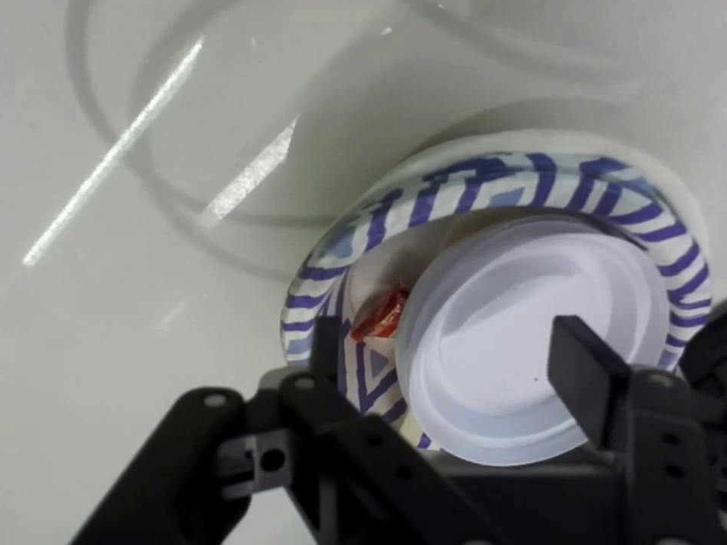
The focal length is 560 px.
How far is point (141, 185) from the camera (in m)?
0.223
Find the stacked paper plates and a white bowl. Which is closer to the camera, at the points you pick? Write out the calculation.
Stacked paper plates: at (487, 184), depth ~ 15.4 cm
White bowl: at (503, 333), depth ~ 20.2 cm
Compare the depths: 15.4 < 20.2
Closer to the camera: stacked paper plates
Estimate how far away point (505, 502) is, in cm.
8.9
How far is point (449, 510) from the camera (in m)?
0.076
